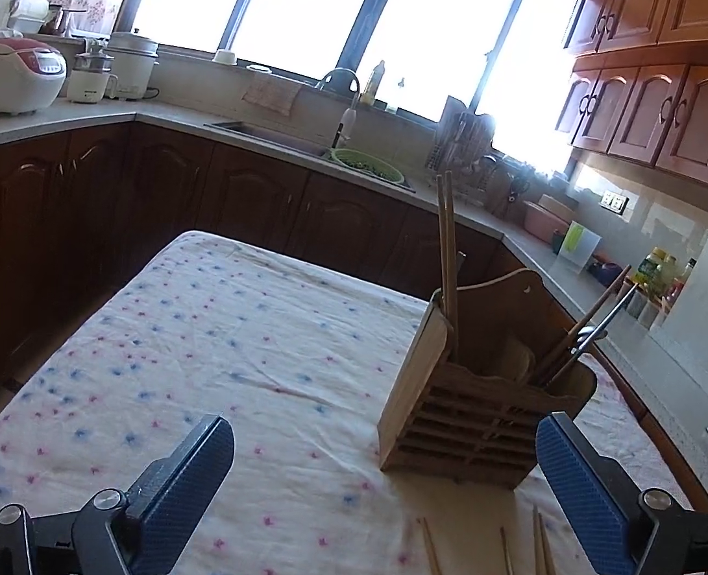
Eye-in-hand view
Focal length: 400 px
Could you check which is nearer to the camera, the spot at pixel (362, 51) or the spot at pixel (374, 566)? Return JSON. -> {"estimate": "spot at pixel (374, 566)"}
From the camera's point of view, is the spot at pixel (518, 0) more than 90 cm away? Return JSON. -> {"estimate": true}
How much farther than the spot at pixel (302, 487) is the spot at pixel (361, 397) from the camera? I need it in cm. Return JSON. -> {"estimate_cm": 12.1}
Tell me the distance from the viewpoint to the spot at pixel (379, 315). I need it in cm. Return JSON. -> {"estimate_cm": 55.6}
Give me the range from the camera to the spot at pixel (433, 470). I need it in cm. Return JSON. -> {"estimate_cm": 32.0}
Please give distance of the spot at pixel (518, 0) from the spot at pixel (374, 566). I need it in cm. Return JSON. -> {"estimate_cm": 235.7}
